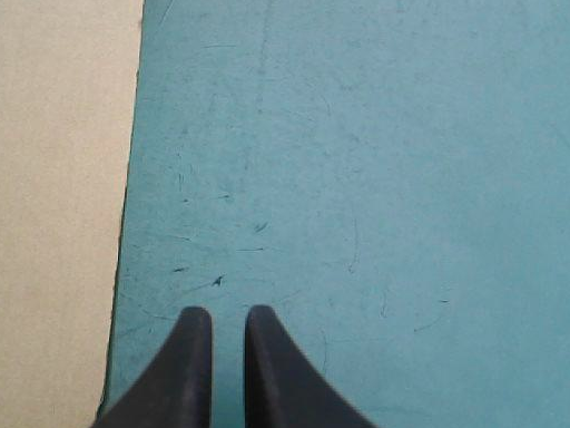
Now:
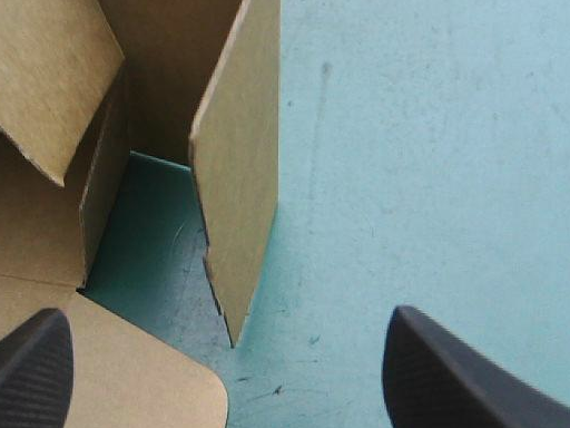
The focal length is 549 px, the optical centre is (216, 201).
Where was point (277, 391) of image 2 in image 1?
[218, 282]
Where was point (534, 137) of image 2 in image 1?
[511, 8]
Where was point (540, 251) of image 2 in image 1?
[511, 130]
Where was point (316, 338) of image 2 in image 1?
[263, 225]
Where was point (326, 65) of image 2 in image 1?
out of view
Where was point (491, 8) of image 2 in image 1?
out of view
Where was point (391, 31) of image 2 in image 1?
out of view
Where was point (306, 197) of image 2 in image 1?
[256, 72]
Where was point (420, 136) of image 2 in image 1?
[386, 5]
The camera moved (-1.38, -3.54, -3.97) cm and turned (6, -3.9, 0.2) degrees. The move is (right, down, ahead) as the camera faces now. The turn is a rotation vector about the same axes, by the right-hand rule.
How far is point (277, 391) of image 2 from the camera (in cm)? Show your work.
Same point in image 1: (218, 282)
Lens distortion: small
Without the rotation = (218, 282) rotated by (-6, 3.9, -0.2) degrees = (256, 342)
Disparity in y = 342 - 391 = -49 px
Pixels from centre = 342 - 201 = 141 px
Depth = (focal length * move down - pixels from centre * move ahead) / disparity = (549 * (-3.54) - 141 * (-3.97)) / (-49) = (-1943.46 - (-559.77)) / (-49) = -1383.69 / (-49) = 28.2 cm
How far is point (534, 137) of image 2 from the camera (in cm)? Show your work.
Same point in image 1: (511, 8)
Lens distortion: small
Without the rotation = (511, 8) rotated by (-6, 3.9, -0.2) degrees = (550, 63)
Disparity in y = 63 - 137 = -74 px
Pixels from centre = 63 - 201 = -138 px
Depth = (focal length * move down - pixels from centre * move ahead) / disparity = (549 * (-3.54) - (-138) * (-3.97)) / (-74) = (-1943.46 - 547.86) / (-74) = -2491.32 / (-74) = 33.7 cm
